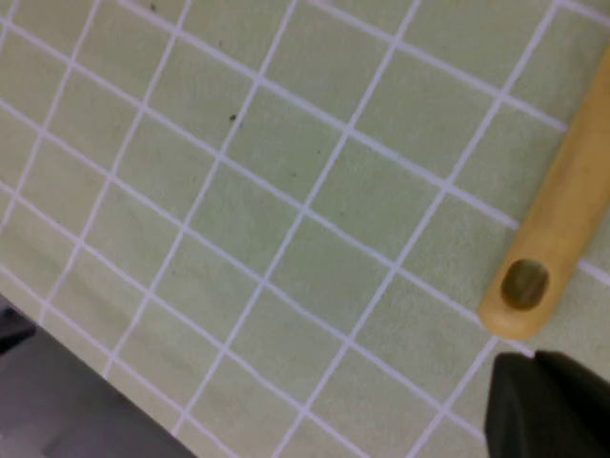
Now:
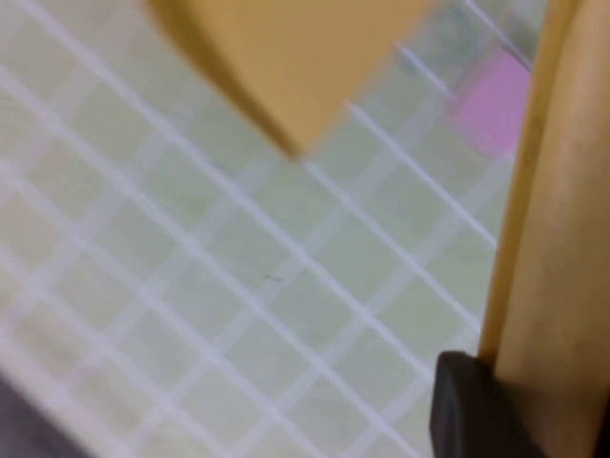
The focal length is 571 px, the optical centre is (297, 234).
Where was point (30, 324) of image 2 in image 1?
[21, 222]
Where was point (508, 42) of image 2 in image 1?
out of view
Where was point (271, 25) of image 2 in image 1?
out of view
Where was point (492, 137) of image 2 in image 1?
out of view
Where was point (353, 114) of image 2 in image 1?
out of view
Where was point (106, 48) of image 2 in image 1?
out of view
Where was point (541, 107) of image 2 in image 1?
moved
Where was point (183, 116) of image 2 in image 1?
out of view
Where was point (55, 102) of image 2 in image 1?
out of view
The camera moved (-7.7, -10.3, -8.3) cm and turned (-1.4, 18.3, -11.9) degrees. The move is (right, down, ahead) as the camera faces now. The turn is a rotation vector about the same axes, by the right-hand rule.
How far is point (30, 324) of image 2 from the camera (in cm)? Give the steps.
Match in image 1: (21, 222)
Lens distortion: small
Corrected for the turn = (21, 222) rotated by (1.4, -18.3, 11.9) degrees = (-242, 110)
Parallax in x = -242 - 30 = -272 px
Pixels from centre = -242 - 297 = -539 px
Depth = (focal length * move right - pixels from centre * move ahead) / parallax = (571 * (-7.7) - (-539) * (-8.3)) / (-272) = (-4396.7 - 4473.7) / (-272) = -8870.4 / (-272) = 32.6 cm
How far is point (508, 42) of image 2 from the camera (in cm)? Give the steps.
Match in image 1: out of view, so can't triangulate
Depth by eye ≈ 29.4 cm
